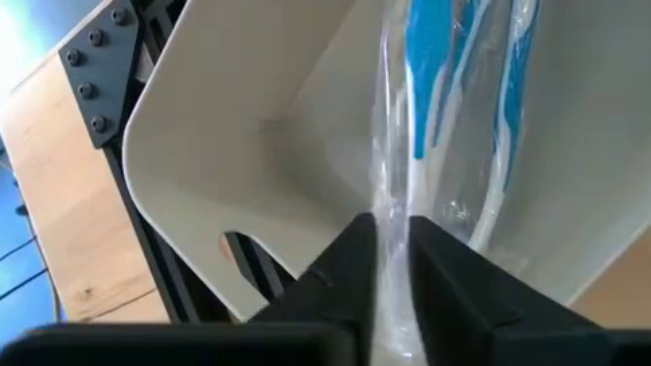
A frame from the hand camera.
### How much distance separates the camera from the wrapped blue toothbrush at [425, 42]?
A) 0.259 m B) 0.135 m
B)

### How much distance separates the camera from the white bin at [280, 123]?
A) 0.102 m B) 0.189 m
B)

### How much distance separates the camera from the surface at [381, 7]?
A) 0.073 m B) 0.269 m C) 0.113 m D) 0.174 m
D)

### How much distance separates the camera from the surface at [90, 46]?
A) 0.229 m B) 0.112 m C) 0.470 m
A)

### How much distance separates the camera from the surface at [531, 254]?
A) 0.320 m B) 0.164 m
B)

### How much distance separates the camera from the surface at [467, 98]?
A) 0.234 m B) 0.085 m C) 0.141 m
C)

